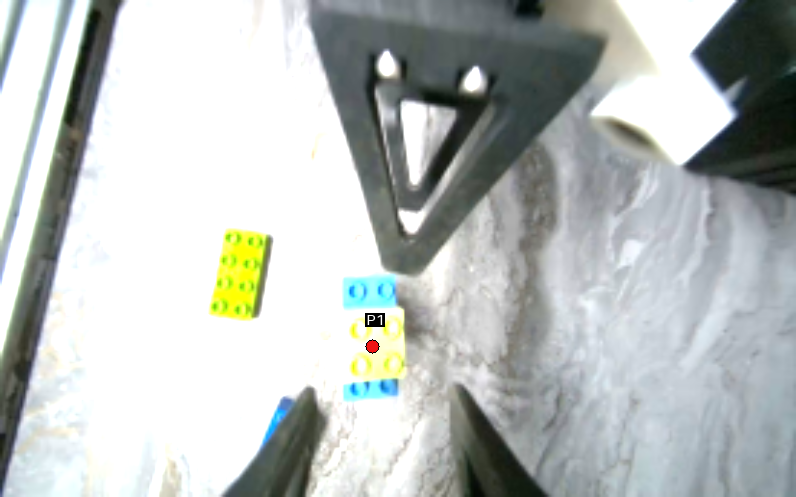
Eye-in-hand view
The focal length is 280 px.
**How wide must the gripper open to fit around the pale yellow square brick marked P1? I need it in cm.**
3.2 cm.

